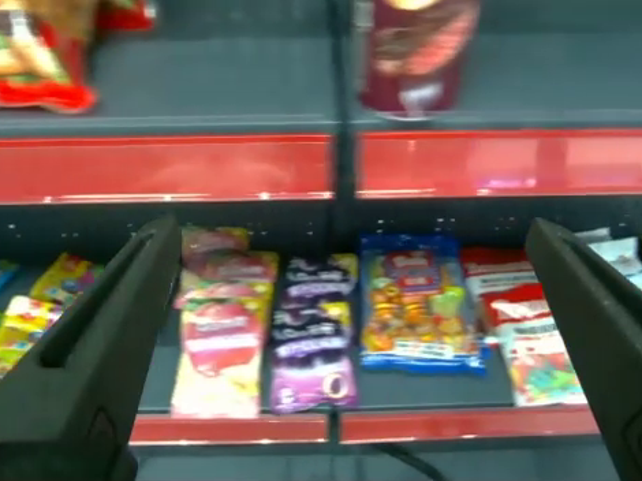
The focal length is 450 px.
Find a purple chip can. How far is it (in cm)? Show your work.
Position in the image: (411, 60)
Opposite edges: (368, 50), (462, 61)
Apparent size = √((462 - 368)² + (61 - 50)²) = 95 px
True size ≈ 5.2 cm
Distance from the camera = focal length × true size / apparent size = 450 × 5.2 / 95 = 24.6 cm
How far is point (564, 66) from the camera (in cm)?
32.5
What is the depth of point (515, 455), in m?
0.914
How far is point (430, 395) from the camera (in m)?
0.586
